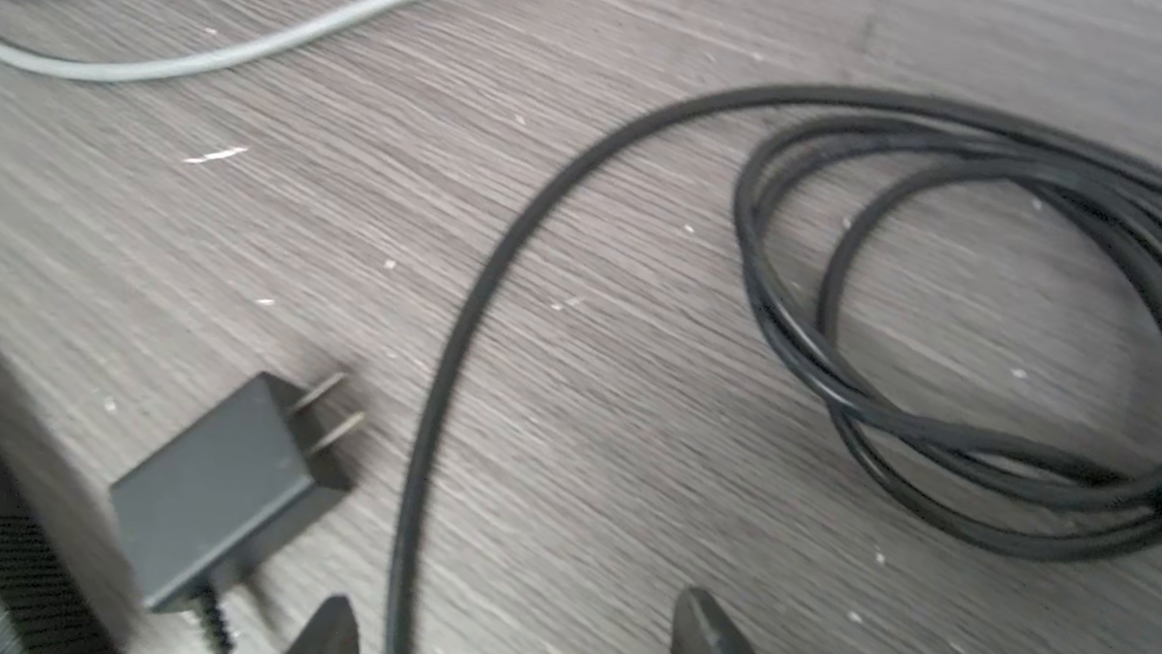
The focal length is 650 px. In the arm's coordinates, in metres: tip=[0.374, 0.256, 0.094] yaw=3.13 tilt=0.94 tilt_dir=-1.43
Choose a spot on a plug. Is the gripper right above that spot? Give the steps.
Plug: at (222, 497)
Going straight down, the gripper lands at: (573, 606)
Error right in the image: about -0.084 m
Error up in the image: about 0.024 m
Image right, in the arm's axes = (cos(yaw), sin(yaw)) = (cos(3.13), sin(3.13)) = (-1.000, 0.012)
Image up, in the arm's axes = (-sin(yaw), cos(yaw)) = (-0.012, -1.000)
Move = error right * image right + error up * image up = -0.084 * (-1.000, 0.012) + 0.024 * (-0.012, -1.000) = (0.084, -0.025) m
Goal = tip + move = (0.374, 0.256) + (0.084, -0.025) = (0.458, 0.231) m
Distance to move = sqrt(0.084^2 + (-0.025)^2) = 0.088 m
Lined up (within 0.02 m)? 0.088 >= 0.02, so no
